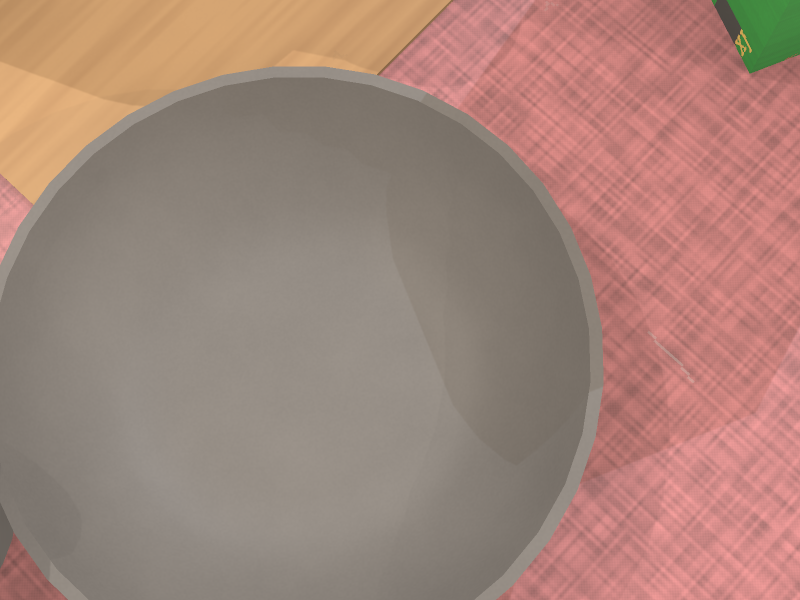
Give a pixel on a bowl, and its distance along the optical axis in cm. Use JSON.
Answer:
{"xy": [294, 351], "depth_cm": 30.6}

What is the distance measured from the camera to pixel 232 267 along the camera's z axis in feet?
1.02

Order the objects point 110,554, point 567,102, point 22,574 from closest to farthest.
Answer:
point 110,554 < point 22,574 < point 567,102

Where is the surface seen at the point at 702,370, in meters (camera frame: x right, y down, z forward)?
(0.078, 0.018, 0.306)

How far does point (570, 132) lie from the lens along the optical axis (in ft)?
1.06

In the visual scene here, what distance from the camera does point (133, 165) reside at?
0.30 metres

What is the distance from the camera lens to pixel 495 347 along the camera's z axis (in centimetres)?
29.8

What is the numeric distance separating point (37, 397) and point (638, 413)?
0.490ft

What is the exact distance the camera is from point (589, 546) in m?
0.30

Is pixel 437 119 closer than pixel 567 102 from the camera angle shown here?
Yes

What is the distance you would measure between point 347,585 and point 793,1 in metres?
0.18

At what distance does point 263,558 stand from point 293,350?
5.3cm

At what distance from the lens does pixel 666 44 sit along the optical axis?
330mm

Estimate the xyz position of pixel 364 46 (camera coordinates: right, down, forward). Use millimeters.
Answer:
(-10, -71, 332)

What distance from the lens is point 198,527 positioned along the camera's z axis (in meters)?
0.29

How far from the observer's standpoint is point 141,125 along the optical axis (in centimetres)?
29.3

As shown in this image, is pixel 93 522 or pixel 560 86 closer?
pixel 93 522

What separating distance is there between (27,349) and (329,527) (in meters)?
0.09
